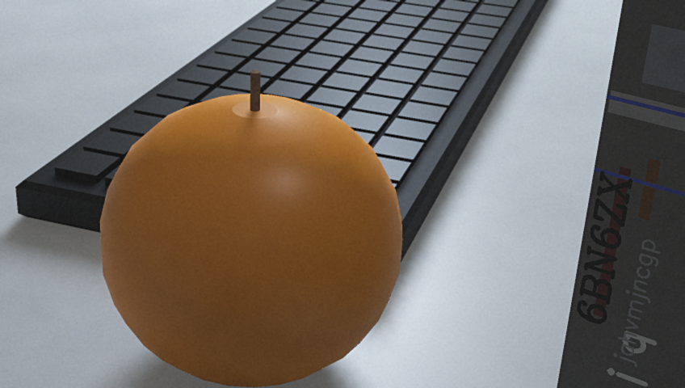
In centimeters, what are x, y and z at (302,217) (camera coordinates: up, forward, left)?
(-0.5, 25.3, 0.9)

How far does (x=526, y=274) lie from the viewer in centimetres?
35.3

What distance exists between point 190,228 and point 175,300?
18 millimetres

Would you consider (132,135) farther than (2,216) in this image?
Yes

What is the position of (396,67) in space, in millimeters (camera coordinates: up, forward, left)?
(55, 474, -24)

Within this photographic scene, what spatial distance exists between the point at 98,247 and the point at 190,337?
0.347 ft

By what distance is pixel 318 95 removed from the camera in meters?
0.439

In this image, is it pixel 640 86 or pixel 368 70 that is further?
pixel 368 70

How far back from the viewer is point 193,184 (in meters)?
0.254

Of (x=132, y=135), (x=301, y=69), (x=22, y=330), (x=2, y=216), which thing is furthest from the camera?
(x=301, y=69)

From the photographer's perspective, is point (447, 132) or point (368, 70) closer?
point (447, 132)

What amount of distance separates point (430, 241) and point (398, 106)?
0.278 feet

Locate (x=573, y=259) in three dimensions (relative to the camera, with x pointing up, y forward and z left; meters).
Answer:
(-0.022, 0.363, -0.077)

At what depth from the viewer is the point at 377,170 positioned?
10.84 inches

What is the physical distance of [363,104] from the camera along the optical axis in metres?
0.433

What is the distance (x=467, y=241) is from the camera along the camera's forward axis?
0.371m

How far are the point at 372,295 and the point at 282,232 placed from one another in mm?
32

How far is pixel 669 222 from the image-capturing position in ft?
0.767

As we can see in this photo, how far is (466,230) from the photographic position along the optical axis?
378 mm

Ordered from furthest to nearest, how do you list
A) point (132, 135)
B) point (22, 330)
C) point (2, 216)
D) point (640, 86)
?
point (132, 135), point (2, 216), point (22, 330), point (640, 86)

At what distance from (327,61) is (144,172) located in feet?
0.732

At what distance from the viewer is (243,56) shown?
47.8 cm

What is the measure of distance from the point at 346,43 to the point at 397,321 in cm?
20.8
